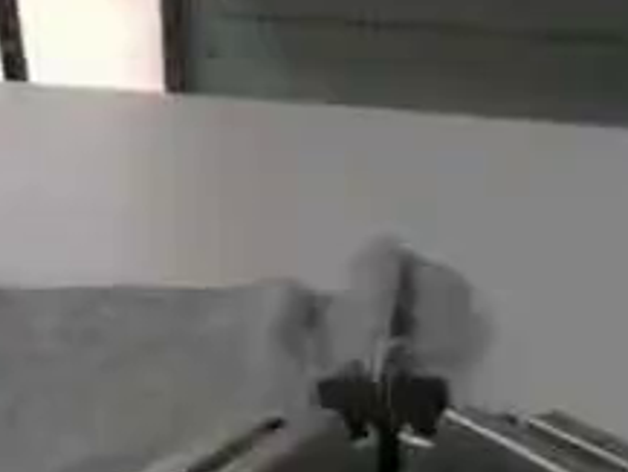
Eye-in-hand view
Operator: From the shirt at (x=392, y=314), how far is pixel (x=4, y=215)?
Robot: 5.0 inches
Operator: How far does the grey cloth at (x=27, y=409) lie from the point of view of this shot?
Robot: 8.7 inches
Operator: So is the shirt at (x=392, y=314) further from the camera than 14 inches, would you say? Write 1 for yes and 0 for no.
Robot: 0
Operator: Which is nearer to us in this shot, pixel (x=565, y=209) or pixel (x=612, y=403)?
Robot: pixel (x=612, y=403)
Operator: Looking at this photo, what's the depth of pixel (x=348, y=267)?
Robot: 10.5 inches
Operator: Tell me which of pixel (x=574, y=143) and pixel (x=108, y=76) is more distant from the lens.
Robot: pixel (x=108, y=76)
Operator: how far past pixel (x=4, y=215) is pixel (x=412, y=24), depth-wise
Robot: 37.9 inches
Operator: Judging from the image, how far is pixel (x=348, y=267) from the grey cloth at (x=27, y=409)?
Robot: 3.7 inches
